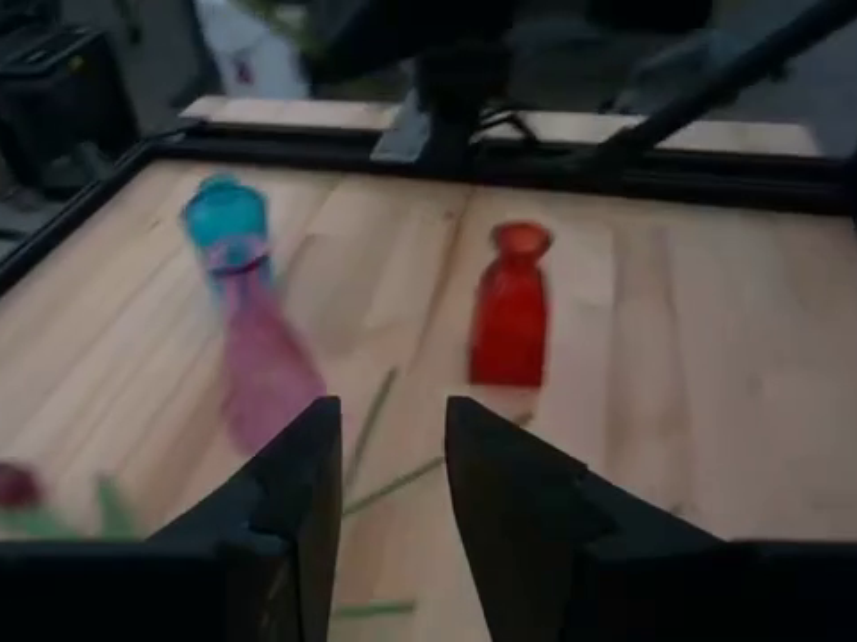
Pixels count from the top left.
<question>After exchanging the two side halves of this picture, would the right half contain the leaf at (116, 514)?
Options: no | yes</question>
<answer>yes</answer>
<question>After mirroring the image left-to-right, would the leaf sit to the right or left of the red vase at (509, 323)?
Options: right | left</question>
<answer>right</answer>
